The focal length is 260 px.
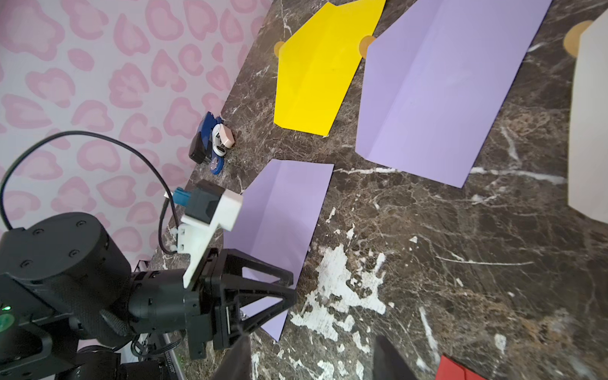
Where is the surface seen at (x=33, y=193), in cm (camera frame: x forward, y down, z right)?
(51.3, 0.7, -53.0)

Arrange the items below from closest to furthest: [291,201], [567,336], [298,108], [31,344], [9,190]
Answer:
[567,336] < [31,344] < [291,201] < [298,108] < [9,190]

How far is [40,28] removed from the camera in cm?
46.3

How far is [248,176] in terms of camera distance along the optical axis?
1.530 ft

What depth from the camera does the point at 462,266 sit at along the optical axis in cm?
21.1

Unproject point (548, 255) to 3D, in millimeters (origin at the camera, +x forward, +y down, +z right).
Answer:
(180, 45, 180)

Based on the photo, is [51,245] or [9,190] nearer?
[51,245]

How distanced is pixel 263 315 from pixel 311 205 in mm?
144

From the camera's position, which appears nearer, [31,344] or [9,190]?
[31,344]

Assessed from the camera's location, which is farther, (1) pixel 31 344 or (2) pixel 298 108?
(2) pixel 298 108

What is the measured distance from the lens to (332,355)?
0.837 ft

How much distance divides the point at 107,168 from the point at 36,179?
0.369 feet

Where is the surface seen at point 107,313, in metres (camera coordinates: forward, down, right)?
(0.213, 0.097, -0.165)

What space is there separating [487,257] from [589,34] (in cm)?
16.5

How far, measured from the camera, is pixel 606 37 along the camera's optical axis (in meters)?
0.179

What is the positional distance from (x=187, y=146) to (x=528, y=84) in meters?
0.654

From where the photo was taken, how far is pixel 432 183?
0.251 metres

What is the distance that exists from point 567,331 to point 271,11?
2.384 feet

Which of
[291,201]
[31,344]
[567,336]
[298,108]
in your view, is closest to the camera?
[567,336]

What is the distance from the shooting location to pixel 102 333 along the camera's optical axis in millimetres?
220

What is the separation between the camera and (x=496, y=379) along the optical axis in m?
0.173

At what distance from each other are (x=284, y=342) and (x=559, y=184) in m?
0.300

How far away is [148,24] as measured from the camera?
1.794 feet
